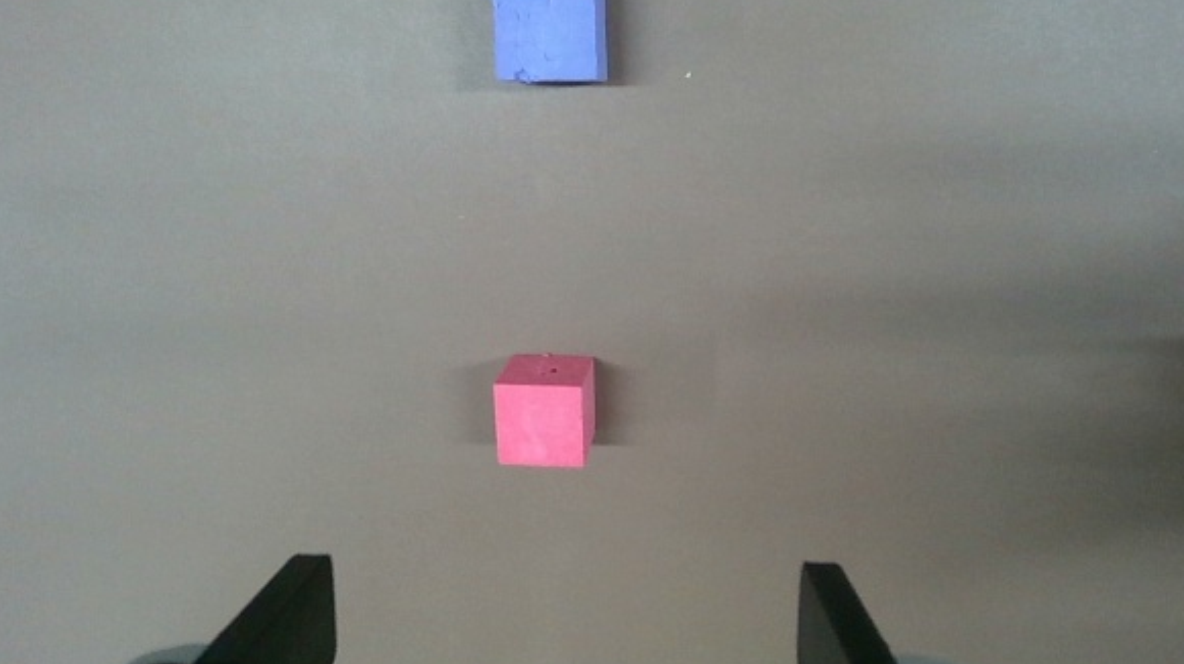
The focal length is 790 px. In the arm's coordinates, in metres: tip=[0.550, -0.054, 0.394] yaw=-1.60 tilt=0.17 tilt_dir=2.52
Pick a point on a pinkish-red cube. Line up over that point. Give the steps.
Pinkish-red cube: pixel (541, 390)
Where the gripper would land: (657, 268)
Error right in the picture ≈ -0.074 m
Error up in the picture ≈ -0.071 m
Picture right, in the arm's axes = (cos(yaw), sin(yaw)) = (cos(-1.60), sin(-1.60)) = (-0.029, -1.000)
Picture up, in the arm's axes = (-sin(yaw), cos(yaw)) = (1.000, -0.029)
Move = error right * picture right + error up * picture up = -0.074 * (-0.029, -1.000) + (-0.071) * (1.000, -0.029) = (-0.069, 0.076) m
Goal = tip + move = (0.550, -0.054) + (-0.069, 0.076) = (0.481, 0.022) m
Length of the move = sqrt((-0.069)^2 + 0.076^2) = 0.103 m
Lined up before moving (within 0.02 m)? 0.103 >= 0.02, so no
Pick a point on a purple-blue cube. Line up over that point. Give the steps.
Purple-blue cube: pixel (551, 15)
Where the gripper would land: (657, 268)
Error right in the picture ≈ -0.058 m
Error up in the picture ≈ 0.160 m
Picture right, in the arm's axes = (cos(yaw), sin(yaw)) = (cos(-1.60), sin(-1.60)) = (-0.029, -1.000)
Picture up, in the arm's axes = (-sin(yaw), cos(yaw)) = (1.000, -0.029)
Move = error right * picture right + error up * picture up = -0.058 * (-0.029, -1.000) + 0.160 * (1.000, -0.029) = (0.162, 0.053) m
Goal = tip + move = (0.550, -0.054) + (0.162, 0.053) = (0.712, -0.001) m
Length of the move = sqrt(0.162^2 + 0.053^2) = 0.170 m
Lined up before moving (within 0.02 m)? 0.170 >= 0.02, so no
